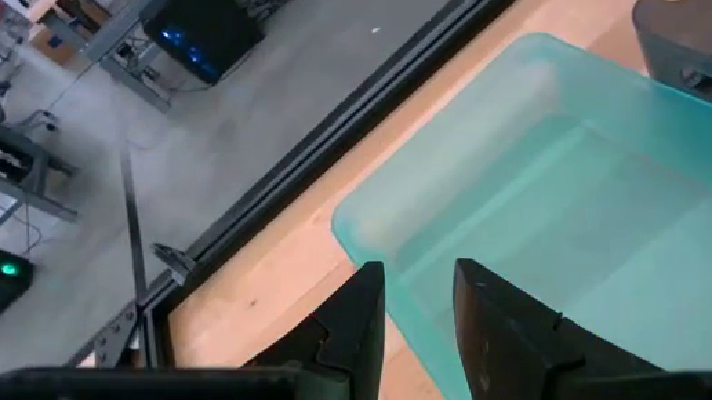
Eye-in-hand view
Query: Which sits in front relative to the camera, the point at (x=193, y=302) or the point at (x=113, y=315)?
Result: The point at (x=193, y=302).
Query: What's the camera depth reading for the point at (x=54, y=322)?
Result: 2.40 m.
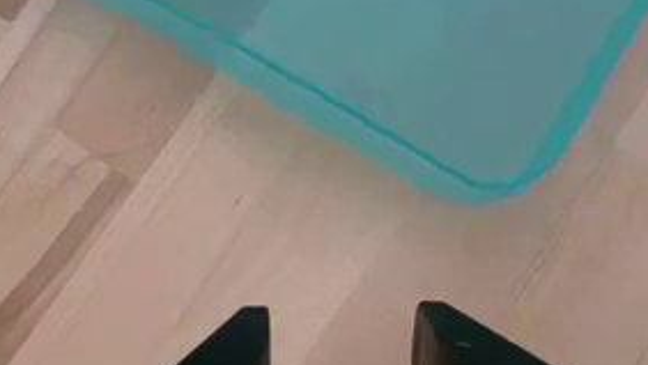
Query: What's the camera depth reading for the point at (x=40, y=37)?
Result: 0.32 m.
